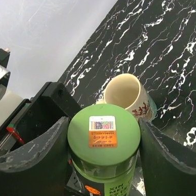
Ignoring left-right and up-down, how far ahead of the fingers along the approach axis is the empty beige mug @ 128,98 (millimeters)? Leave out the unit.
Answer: 226
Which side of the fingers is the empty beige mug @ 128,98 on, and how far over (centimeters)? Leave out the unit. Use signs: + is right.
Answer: +5.6
